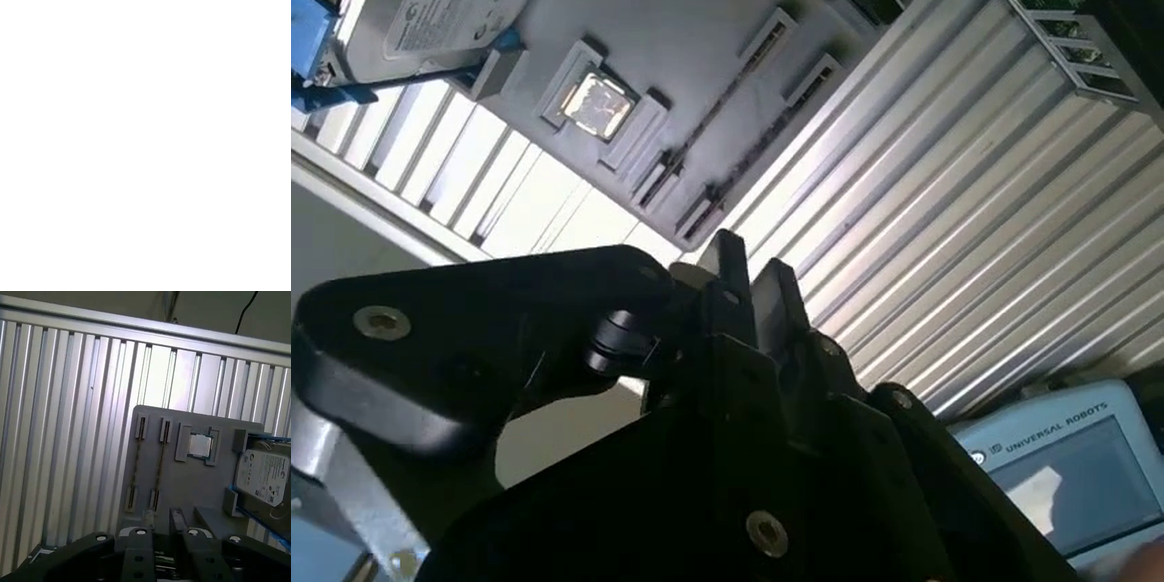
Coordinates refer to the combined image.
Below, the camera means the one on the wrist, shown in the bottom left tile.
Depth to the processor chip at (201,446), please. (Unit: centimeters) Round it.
~36 cm
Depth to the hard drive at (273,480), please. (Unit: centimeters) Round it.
~28 cm
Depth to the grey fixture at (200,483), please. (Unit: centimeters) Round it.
~37 cm
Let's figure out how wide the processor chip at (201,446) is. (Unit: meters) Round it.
~0.03 m
